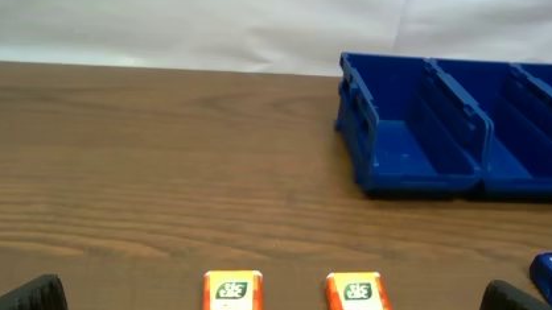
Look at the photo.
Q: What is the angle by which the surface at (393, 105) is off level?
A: 88°
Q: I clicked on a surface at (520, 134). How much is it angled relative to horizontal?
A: 88°
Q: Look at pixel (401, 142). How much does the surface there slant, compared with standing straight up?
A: 88°
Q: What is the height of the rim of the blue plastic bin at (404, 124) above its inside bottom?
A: 79 mm
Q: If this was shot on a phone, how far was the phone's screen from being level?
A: 56°
